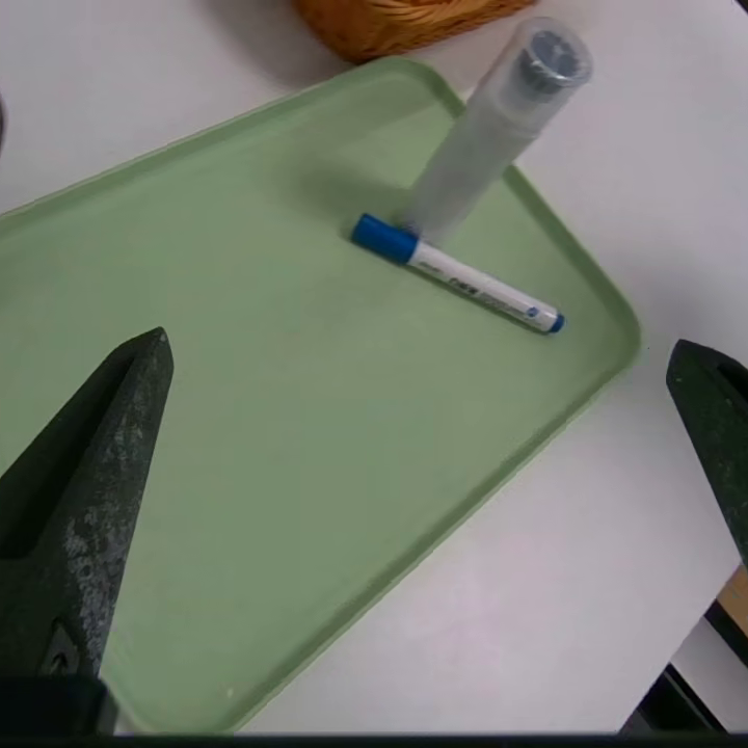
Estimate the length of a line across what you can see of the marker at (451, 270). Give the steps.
Real size ≈ 14.5 cm
Edges: (355, 225), (563, 324)
Size in the image = √((563 − 355)² + (324 − 225)²) = 230 px
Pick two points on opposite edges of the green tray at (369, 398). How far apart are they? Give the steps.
Real size ≈ 27.0 cm
Edges: (131, 162), (414, 563)
Size in the image = √((414 − 131)² + (563 − 162)²) = 491 px
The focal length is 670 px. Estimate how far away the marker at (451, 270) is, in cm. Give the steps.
Distance from the camera = focal length × real size ÷ size in the image = 670 × 14.5 ÷ 230 = 42.2 cm
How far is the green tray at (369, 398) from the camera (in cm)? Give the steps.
Distance from the camera = focal length × real size ÷ size in the image = 670 × 27.0 ÷ 491 = 36.8 cm
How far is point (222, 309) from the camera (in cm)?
36.7
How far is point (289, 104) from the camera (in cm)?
42.2
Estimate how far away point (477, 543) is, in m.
0.37
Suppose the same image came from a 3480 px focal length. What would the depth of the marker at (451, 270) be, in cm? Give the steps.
Distance from the camera = focal length × real size ÷ size in the image = 3480 × 14.5 ÷ 230 = 219.4 cm
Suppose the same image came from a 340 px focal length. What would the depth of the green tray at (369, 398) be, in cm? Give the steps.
Distance from the camera = focal length × real size ÷ size in the image = 340 × 27.0 ÷ 491 = 18.7 cm
